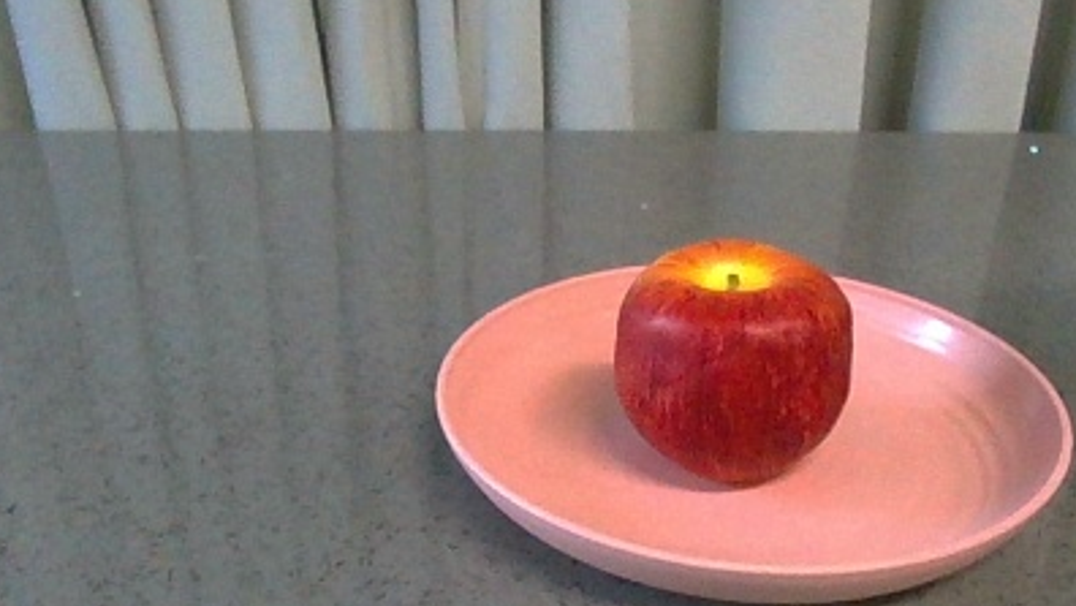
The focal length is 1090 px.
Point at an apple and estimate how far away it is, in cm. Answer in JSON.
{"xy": [732, 362], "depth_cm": 29.8}
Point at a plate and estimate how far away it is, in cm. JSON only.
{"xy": [938, 493], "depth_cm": 33.0}
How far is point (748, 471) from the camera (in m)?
0.32
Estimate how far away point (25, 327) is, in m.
0.45
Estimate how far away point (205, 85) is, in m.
0.69
